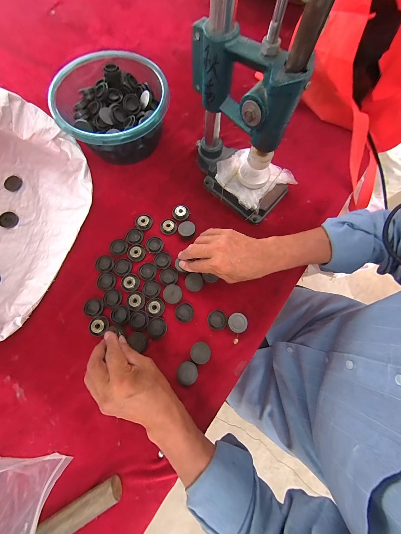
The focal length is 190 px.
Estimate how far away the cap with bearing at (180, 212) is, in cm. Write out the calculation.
Edge pixels: (172, 213), (189, 213)
Real size: about 3.5 cm
Size in the image = 189 - 172 = 17 px
Distance = focal length * real size / size in the image = 190 * 3.5 / 17 = 39.1 cm
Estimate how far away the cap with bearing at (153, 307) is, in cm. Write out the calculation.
Edge pixels: (145, 307), (164, 307)
Real size: about 3.4 cm
Size in the image = 164 - 145 = 19 px
Distance = focal length * real size / size in the image = 190 * 3.4 / 19 = 34.0 cm
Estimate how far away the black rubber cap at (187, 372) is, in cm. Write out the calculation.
Edge pixels: (187, 360), (187, 386)
Real size: about 4.2 cm
Size in the image = 386 - 360 = 26 px
Distance = focal length * real size / size in the image = 190 * 4.2 / 26 = 30.7 cm
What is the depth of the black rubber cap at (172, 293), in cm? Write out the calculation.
Edge pixels: (172, 284), (172, 304)
Real size: about 3.6 cm
Size in the image = 304 - 284 = 20 px
Distance = focal length * real size / size in the image = 190 * 3.6 / 20 = 34.2 cm
